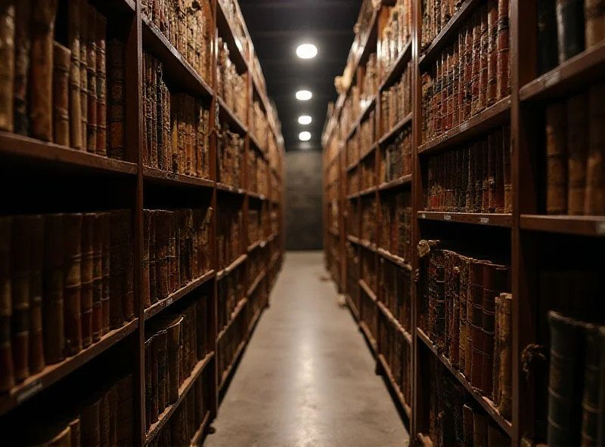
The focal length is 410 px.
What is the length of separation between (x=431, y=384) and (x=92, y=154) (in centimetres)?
165

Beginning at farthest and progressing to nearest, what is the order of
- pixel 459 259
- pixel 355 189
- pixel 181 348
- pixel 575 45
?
1. pixel 355 189
2. pixel 181 348
3. pixel 459 259
4. pixel 575 45

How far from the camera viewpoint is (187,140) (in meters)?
1.87

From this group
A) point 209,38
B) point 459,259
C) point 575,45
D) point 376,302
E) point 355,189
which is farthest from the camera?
point 355,189

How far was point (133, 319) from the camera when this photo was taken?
4.13 feet

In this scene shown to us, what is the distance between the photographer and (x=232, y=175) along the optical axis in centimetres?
288

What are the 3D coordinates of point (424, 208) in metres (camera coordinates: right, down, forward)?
(0.57, -0.07, 1.92)

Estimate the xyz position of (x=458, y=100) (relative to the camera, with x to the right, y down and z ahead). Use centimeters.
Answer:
(56, -44, 148)

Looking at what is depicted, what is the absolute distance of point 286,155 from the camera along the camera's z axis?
12086mm

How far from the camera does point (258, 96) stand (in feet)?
14.3

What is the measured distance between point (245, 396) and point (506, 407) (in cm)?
183

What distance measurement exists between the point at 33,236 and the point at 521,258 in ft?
3.57

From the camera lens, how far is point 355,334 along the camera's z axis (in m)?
3.88

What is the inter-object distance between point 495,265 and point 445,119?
699 mm

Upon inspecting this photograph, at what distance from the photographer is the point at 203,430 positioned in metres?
2.03

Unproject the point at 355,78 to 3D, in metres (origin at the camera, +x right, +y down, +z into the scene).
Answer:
(0.53, -1.46, 4.15)

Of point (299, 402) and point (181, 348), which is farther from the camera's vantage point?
point (299, 402)

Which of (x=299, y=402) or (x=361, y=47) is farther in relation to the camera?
(x=361, y=47)

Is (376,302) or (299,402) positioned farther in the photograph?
(376,302)

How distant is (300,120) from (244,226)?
6.84 m

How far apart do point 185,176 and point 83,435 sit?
1.02m

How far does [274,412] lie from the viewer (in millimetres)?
2330

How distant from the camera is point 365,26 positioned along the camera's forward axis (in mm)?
3330
